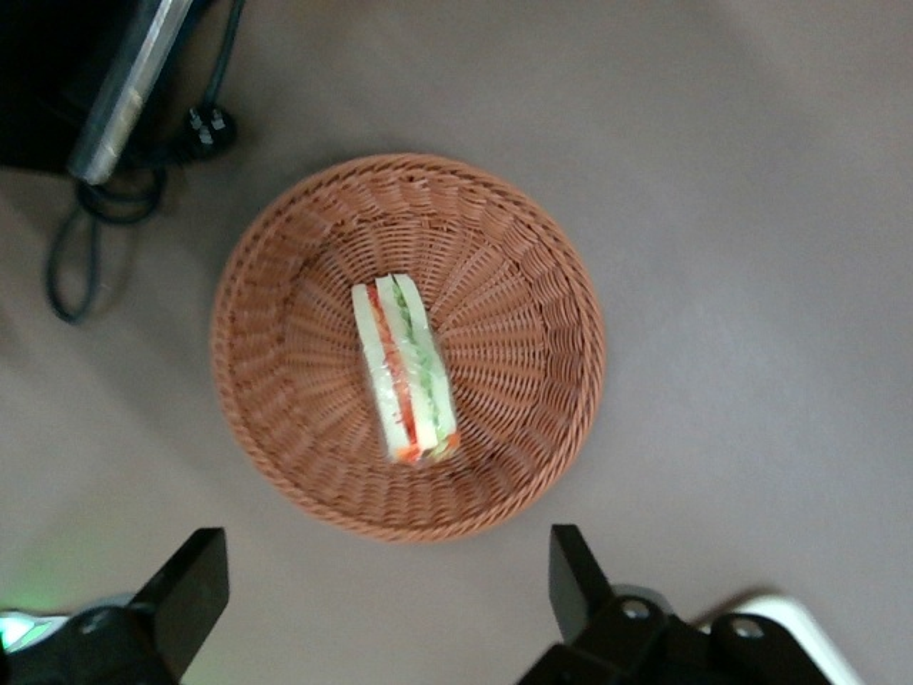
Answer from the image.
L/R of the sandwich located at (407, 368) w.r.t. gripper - Left.
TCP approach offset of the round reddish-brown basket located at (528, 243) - 25.5 cm.
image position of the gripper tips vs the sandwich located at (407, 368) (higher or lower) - Lower.
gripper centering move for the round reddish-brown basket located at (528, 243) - Right: 6.3 cm and up: 8.8 cm.
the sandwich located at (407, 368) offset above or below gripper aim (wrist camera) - Up: 0.5 cm.
